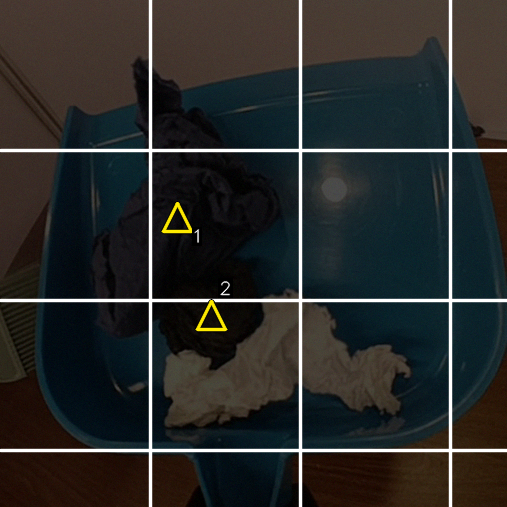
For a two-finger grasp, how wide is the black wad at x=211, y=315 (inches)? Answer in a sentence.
For the black wad at x=211, y=315, the width is 1.0 inches.
